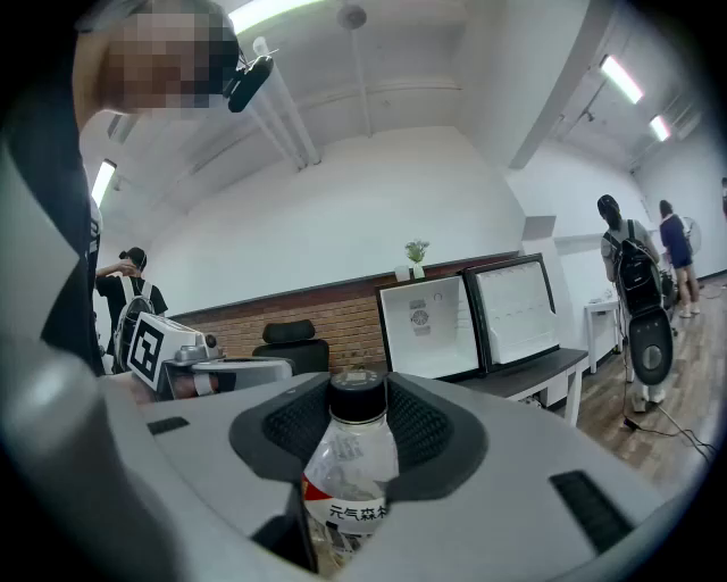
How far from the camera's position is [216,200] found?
6.074 feet

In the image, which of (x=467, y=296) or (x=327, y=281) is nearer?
(x=467, y=296)

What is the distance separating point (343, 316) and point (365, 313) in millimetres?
189

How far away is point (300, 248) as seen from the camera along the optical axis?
146.4cm

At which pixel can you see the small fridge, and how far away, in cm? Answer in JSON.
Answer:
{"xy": [429, 323], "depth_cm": 91.3}

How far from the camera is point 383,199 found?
55.83 inches

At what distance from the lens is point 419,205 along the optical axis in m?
1.356

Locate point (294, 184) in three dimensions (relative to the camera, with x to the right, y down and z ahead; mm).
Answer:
(-739, -1112, 1613)

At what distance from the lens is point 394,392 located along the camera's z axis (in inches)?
3.62

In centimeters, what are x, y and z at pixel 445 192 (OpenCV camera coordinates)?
(73.9, -85.5, 133.7)

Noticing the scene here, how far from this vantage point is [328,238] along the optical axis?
4.704ft

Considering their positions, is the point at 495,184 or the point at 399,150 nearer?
the point at 495,184

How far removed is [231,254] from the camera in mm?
1612

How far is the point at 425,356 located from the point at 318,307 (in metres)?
0.983

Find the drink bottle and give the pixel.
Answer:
(348,466)

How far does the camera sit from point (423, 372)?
861mm

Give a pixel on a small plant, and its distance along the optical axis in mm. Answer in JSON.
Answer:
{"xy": [415, 252], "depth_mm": 971}

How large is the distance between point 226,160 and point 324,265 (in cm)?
196.2

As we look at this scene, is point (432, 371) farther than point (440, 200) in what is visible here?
No
